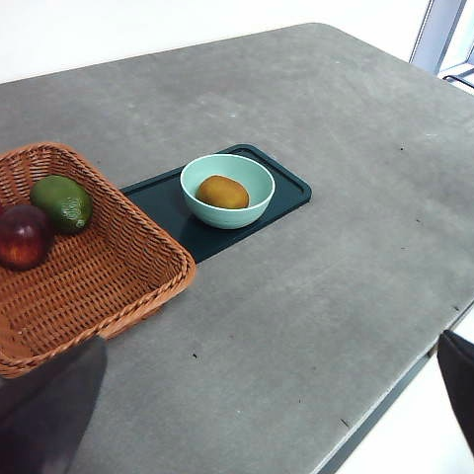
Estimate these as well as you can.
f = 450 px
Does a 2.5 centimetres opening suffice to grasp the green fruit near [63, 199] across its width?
No.
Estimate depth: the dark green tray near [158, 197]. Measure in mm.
It's 617 millimetres away.
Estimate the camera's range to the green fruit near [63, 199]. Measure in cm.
Roughly 49.6 centimetres from the viewpoint.
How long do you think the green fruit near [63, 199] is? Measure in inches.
About 2.9 inches.
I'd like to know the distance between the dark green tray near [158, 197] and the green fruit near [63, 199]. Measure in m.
I get 0.142 metres.
